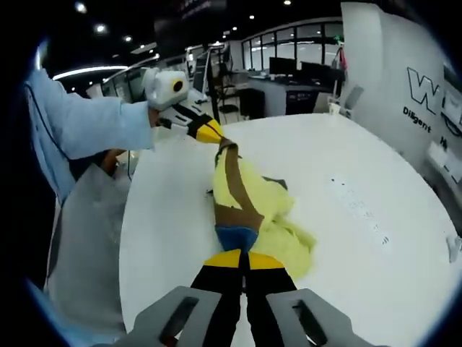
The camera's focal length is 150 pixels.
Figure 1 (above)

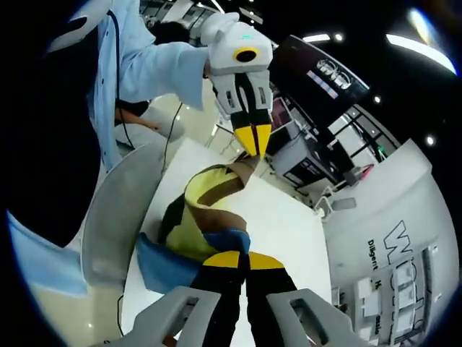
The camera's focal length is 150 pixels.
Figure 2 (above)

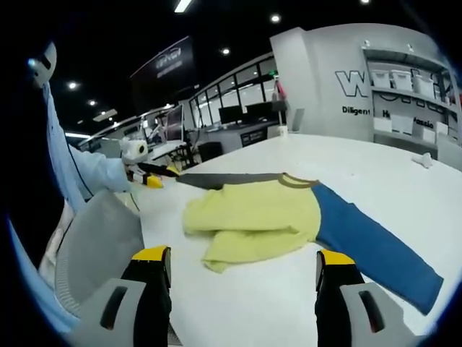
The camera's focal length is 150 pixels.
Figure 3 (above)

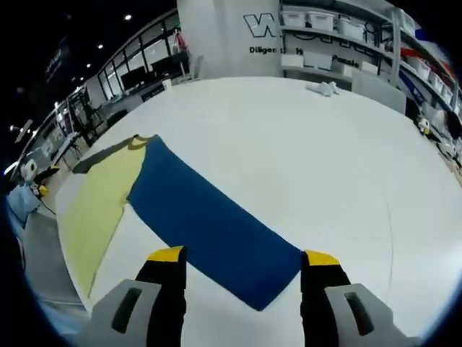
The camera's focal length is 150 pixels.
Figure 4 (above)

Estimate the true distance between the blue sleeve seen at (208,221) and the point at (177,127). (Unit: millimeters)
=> 325mm
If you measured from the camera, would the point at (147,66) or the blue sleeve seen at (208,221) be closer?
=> the blue sleeve seen at (208,221)
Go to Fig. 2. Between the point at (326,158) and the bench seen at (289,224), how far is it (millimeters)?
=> 2421mm
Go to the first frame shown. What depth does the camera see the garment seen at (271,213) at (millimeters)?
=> 284mm
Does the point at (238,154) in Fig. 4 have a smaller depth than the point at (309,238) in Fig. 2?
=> yes
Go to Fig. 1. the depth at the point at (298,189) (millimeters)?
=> 359mm
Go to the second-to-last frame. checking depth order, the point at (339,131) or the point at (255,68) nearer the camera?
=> the point at (339,131)
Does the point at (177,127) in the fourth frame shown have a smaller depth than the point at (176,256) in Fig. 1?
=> no
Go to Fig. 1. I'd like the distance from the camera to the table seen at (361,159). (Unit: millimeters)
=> 437mm
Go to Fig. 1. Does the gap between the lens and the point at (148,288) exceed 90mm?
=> yes
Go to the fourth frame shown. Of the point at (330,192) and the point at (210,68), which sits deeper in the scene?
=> the point at (210,68)
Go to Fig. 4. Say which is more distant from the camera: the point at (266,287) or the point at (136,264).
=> the point at (136,264)
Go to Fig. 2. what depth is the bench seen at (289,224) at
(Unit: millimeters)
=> 835mm
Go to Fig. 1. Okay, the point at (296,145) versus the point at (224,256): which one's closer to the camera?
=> the point at (224,256)
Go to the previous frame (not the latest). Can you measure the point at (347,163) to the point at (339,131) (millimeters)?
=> 2240mm
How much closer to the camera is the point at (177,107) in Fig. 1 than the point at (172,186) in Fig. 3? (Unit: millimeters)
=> 349mm
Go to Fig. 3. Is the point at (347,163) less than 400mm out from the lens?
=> no
